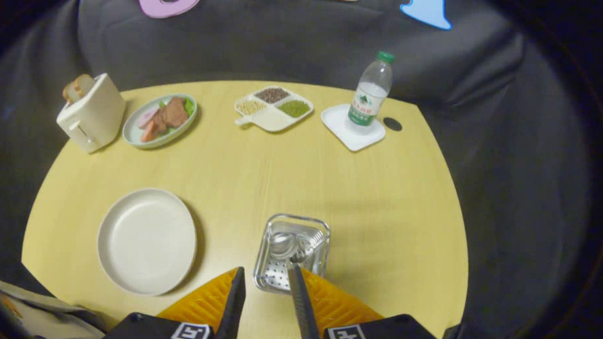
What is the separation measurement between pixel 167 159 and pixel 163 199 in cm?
11.9

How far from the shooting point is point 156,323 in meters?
0.048

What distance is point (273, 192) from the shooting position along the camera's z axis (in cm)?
37.0

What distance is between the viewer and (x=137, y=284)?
0.742 ft

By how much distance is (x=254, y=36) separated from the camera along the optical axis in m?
0.518

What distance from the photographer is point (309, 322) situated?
70mm

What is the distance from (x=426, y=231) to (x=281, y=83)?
576mm

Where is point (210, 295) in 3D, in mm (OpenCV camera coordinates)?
(-47, 76, 87)

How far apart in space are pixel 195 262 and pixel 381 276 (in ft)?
1.015

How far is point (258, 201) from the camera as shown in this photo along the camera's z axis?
0.357m

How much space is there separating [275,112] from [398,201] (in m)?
0.348

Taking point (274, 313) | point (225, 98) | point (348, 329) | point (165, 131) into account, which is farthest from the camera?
point (225, 98)

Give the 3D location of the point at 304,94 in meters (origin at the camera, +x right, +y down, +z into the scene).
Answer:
(0.012, -0.239, 0.563)

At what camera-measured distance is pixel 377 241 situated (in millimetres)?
334

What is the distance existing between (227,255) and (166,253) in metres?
0.109

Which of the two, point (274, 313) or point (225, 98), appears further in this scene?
point (225, 98)

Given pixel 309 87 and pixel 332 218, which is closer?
pixel 332 218

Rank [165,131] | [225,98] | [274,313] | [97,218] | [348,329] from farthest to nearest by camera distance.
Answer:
1. [225,98]
2. [165,131]
3. [97,218]
4. [274,313]
5. [348,329]

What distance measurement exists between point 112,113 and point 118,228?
38.4 centimetres

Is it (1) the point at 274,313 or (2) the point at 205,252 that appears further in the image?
(2) the point at 205,252

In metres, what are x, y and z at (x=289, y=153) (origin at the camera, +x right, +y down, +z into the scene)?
(-0.024, -0.037, 0.426)

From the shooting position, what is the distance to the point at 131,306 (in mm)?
206

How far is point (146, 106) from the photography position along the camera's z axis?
470 mm
